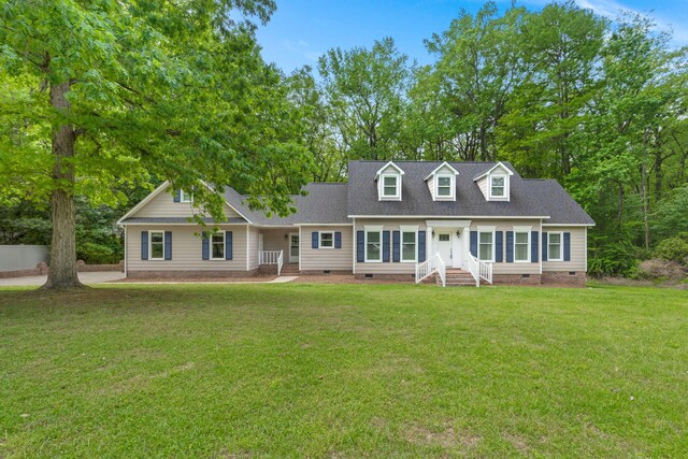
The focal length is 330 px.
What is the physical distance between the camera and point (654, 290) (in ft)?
42.6

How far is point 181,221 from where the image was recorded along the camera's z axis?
1652 centimetres

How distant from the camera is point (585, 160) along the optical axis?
803 inches

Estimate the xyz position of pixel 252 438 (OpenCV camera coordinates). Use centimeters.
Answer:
(-76, 172, 270)

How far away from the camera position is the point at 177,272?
17031mm

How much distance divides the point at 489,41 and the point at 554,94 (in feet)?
19.5

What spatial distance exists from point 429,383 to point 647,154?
83.3ft

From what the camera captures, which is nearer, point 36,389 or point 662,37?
point 36,389

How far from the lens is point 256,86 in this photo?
28.8 ft

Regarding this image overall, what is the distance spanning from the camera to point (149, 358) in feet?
14.6

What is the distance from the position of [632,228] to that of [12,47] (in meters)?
28.5

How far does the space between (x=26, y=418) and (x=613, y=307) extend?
36.8ft

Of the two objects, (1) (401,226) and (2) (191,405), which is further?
(1) (401,226)

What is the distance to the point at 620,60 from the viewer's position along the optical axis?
65.2 ft

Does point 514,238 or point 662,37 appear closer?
point 514,238

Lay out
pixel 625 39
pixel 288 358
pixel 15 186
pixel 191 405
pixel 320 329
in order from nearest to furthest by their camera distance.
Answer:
pixel 191 405 < pixel 288 358 < pixel 320 329 < pixel 15 186 < pixel 625 39

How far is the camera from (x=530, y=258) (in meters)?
15.9

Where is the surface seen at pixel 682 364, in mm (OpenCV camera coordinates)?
(4499, 1802, 4352)

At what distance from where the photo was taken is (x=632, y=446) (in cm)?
266

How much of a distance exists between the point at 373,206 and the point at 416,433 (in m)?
13.6

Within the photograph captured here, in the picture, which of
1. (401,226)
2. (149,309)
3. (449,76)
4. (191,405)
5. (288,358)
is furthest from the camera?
(449,76)

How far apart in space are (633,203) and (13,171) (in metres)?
29.1

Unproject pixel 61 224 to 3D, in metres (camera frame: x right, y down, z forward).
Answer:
(-7.76, -0.15, 8.99)
